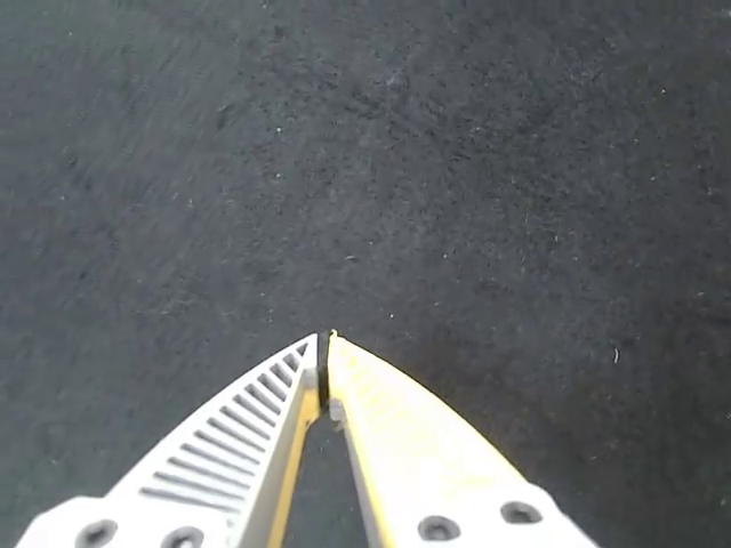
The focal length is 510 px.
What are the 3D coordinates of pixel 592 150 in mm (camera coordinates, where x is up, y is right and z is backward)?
(50, 91, -207)

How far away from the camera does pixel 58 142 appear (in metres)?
0.199

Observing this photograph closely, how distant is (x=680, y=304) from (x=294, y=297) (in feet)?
0.454

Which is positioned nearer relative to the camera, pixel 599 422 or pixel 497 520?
pixel 497 520

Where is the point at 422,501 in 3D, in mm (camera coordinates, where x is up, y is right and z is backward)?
(-34, 9, -77)

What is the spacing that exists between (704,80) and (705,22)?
34 mm

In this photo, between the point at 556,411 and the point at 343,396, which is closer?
the point at 343,396

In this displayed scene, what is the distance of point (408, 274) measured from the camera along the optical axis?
0.185 meters

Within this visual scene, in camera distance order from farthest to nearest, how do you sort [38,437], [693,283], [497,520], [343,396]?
[693,283] → [38,437] → [343,396] → [497,520]

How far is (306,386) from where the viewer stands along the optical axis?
11.7 centimetres

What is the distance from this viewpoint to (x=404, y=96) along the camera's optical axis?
213 millimetres

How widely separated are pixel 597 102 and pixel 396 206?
0.098 m

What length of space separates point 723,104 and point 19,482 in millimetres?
297

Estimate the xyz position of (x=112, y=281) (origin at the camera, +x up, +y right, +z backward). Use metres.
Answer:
(-0.002, -0.088, -0.181)

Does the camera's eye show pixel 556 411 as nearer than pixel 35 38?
Yes

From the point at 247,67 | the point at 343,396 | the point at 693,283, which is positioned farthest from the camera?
the point at 247,67

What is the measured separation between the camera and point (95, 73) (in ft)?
0.690

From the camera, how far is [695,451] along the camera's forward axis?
6.66 inches

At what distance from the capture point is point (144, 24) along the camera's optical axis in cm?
22.0

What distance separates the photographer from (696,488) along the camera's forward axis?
0.543ft

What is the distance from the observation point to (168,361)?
0.173 metres

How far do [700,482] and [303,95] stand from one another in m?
0.199

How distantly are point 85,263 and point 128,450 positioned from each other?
67mm
